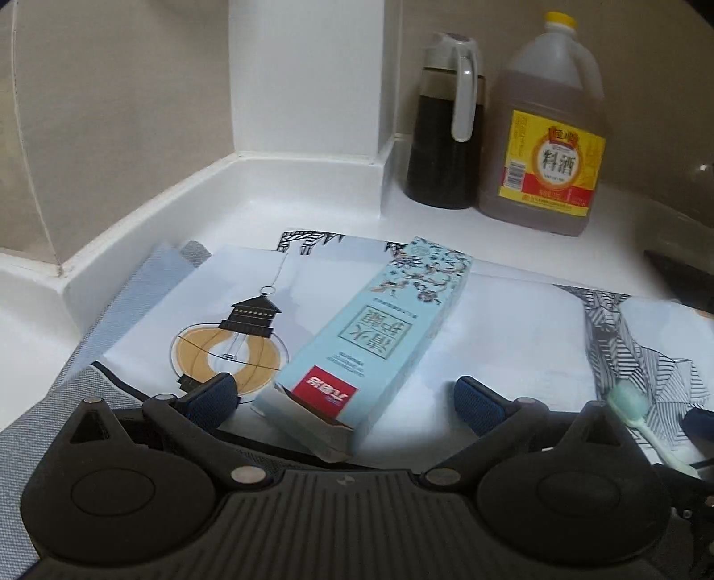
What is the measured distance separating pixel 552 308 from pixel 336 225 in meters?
0.187

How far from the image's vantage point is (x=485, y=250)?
27.1cm

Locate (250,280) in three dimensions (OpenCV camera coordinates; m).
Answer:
(-0.066, -0.013, 0.211)

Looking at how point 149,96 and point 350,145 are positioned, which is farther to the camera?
point 350,145

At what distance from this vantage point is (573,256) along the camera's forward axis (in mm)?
271

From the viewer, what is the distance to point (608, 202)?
348mm

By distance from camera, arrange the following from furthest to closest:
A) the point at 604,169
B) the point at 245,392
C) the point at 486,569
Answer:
the point at 604,169 → the point at 245,392 → the point at 486,569

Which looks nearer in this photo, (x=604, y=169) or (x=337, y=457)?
(x=337, y=457)

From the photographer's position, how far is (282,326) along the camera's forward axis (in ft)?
0.584

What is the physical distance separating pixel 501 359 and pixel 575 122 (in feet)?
0.844

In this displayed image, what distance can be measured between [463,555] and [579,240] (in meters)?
0.362

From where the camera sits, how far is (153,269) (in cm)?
18.8

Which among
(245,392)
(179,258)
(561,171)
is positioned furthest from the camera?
(561,171)

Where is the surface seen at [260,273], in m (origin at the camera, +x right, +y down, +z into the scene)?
(-0.061, -0.018, 0.217)

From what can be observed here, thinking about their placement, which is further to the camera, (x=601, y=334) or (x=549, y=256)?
(x=549, y=256)

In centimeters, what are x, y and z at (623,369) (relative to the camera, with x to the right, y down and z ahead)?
(16.1, 4.1, 14.6)

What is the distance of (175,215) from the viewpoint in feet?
0.702

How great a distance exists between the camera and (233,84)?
0.825ft

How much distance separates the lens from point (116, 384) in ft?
0.421

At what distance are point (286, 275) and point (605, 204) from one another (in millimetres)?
434

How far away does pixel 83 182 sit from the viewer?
137 millimetres

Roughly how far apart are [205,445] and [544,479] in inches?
2.98

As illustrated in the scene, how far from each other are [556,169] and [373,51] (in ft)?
0.675
